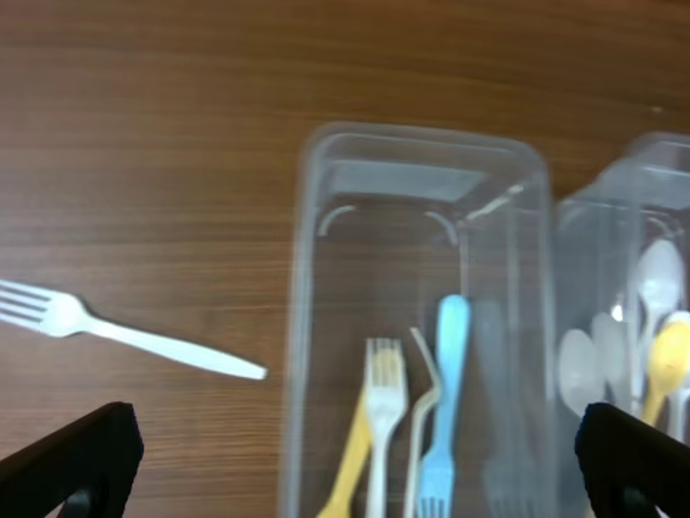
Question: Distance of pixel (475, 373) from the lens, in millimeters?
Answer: 330mm

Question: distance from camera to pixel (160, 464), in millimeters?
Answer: 300mm

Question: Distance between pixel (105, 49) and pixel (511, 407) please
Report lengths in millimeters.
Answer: 387mm

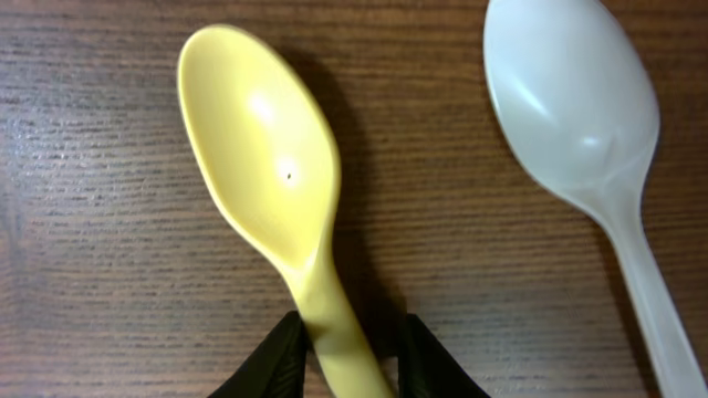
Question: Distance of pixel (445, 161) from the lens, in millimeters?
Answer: 95mm

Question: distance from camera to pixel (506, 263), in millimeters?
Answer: 98mm

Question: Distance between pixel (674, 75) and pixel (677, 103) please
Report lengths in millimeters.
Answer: 7mm

